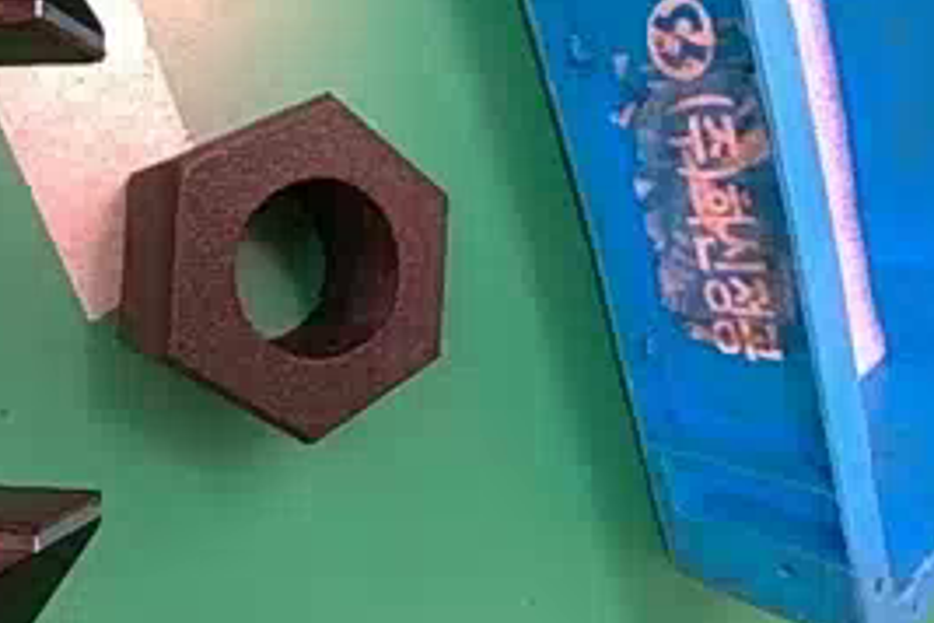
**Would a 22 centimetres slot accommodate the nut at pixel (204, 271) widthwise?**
yes

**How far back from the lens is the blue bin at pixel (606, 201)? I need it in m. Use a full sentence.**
The range from the camera to the blue bin at pixel (606, 201) is 0.317 metres.

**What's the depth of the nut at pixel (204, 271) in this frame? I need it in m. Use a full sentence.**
The distance between the lens and the nut at pixel (204, 271) is 0.191 metres.

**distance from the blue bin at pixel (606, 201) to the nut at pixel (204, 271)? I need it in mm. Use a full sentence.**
The segment joining the blue bin at pixel (606, 201) and the nut at pixel (204, 271) has a length of 183 millimetres.

